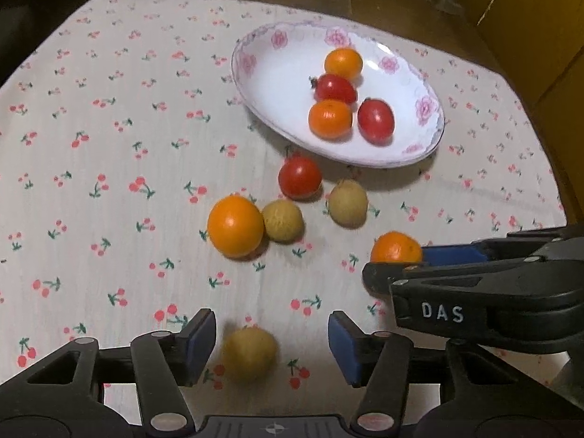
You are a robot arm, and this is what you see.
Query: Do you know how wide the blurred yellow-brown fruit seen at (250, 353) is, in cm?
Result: 3.0
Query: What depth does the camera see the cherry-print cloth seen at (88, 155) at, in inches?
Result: 8.8
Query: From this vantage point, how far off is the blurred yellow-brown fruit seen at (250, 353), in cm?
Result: 17.1
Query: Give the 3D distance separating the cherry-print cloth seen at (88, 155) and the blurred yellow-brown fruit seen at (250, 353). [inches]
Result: 7.0
